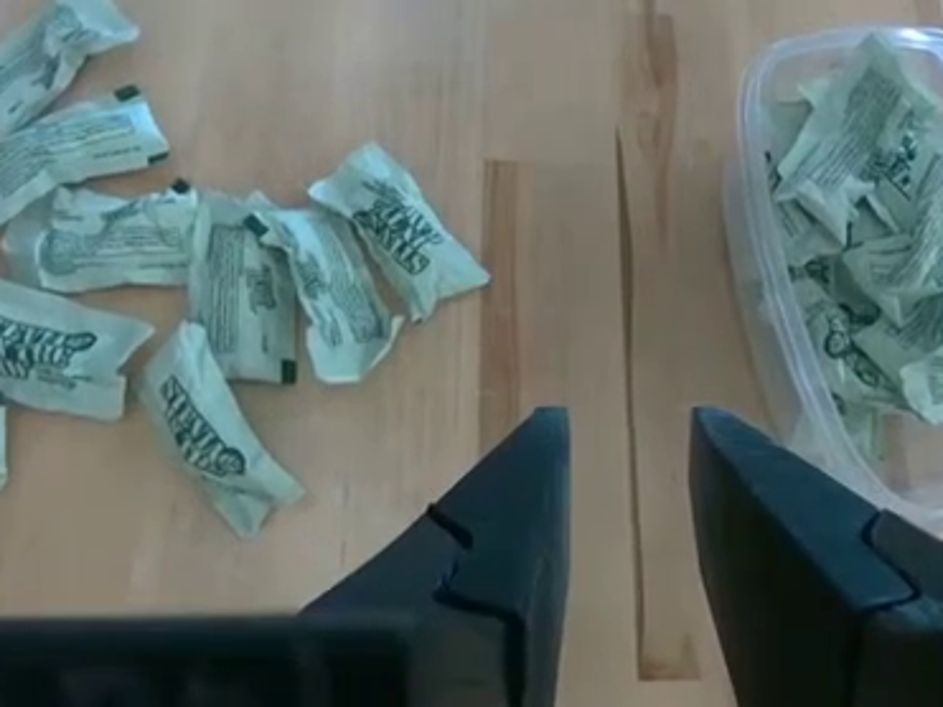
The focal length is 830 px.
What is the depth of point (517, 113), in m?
0.271
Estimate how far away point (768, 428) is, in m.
0.247
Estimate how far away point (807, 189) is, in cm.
21.7
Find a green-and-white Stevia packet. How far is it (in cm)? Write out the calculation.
Pixel: (41, 349)
Opposite edges: (9, 397), (44, 294)
Span in the image = √((44 − 9)² + (397 − 294)²) = 109 px
Real span ≈ 2.8 cm
Distance from the camera = focal length × real span / span in the image = 830 × 2.8 / 109 = 21.3 cm
